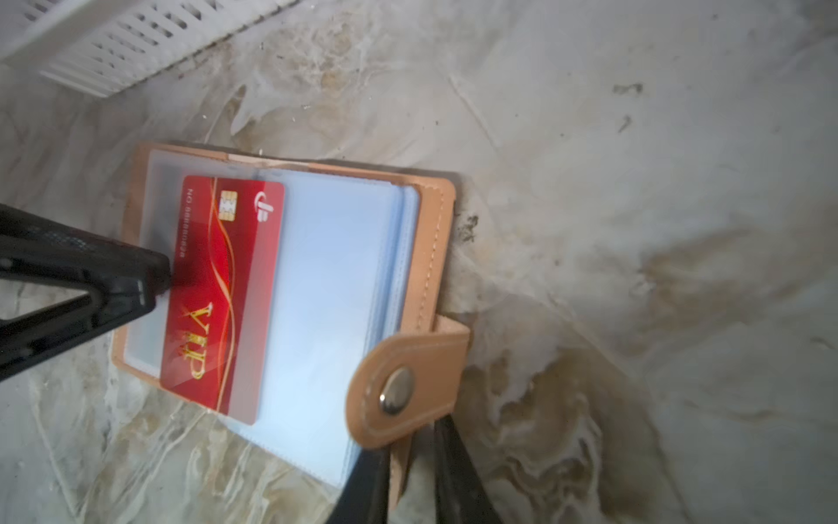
**Question:** Determine if the red VIP credit card located at x=231, y=212 is positioned left of the end effector. (yes/no)
**Answer:** yes

**Question:** Estimate the vertical offset, in the end effector's frame, from the end-effector axis to the red VIP credit card located at x=231, y=212. I need it in cm.
**Answer:** up 5.2

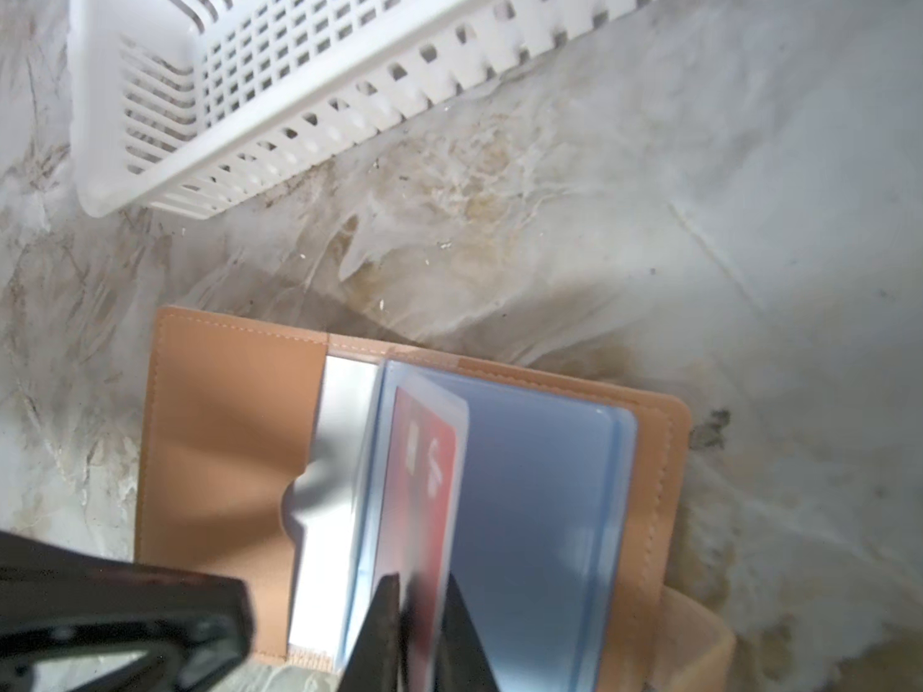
**Question:** Determine if the white slotted plastic basket located at x=228, y=87 is positioned left of the end effector. (yes/no)
**Answer:** yes

**Question:** Estimate the vertical offset, in the end effector's frame, from the end-effector axis to the white slotted plastic basket located at x=228, y=87. I need it in cm.
**Answer:** up 10.5

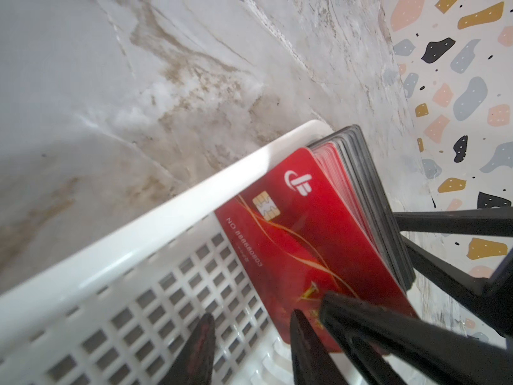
**Question:** Determine if the white slotted plastic basket located at x=98, y=321 is positioned left of the end effector. (yes/no)
**Answer:** yes

**Question:** Estimate the vertical offset, in the end effector's frame, from the end-effector axis to the white slotted plastic basket located at x=98, y=321. I need it in cm.
**Answer:** up 2.3

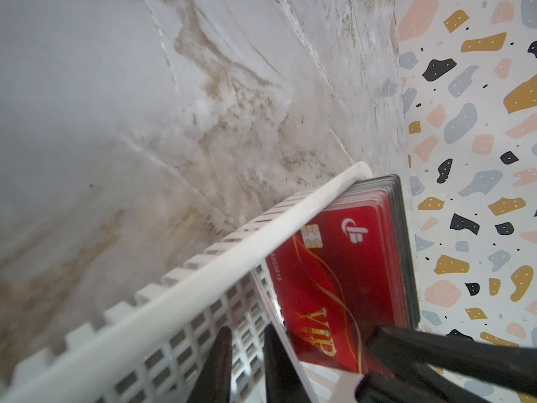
**Question:** Determine if the red VIP credit card located at x=335, y=270 is positioned left of the end effector. (yes/no)
**Answer:** no

**Question:** Estimate the vertical offset, in the end effector's frame, from the end-effector axis to the red VIP credit card located at x=335, y=270. I need it in cm.
**Answer:** up 2.1

